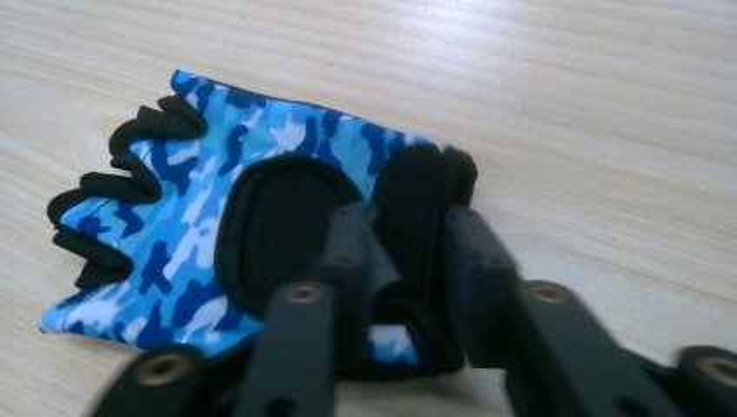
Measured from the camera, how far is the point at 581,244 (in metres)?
0.12

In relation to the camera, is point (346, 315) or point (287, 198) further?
point (287, 198)

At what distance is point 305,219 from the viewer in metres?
0.10

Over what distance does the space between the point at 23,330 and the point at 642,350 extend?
18.3 centimetres

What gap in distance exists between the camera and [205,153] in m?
0.13

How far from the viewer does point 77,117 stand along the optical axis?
14.6 centimetres

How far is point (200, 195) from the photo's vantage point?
4.79 inches

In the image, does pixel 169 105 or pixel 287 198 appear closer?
pixel 287 198

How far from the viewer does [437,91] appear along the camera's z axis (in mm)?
144

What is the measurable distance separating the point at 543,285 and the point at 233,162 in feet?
0.33

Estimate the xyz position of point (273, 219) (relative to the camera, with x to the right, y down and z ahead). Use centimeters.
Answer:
(-2.4, 0.3, 9.8)

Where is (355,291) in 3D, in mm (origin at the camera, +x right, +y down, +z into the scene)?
(-2, 16, 72)

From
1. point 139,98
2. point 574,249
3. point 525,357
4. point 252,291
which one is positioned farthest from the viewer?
point 139,98

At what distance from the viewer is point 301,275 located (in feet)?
0.30

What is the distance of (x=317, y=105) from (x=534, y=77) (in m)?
0.08

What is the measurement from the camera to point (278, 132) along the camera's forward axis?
5.09 inches

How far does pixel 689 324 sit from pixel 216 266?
0.451 feet
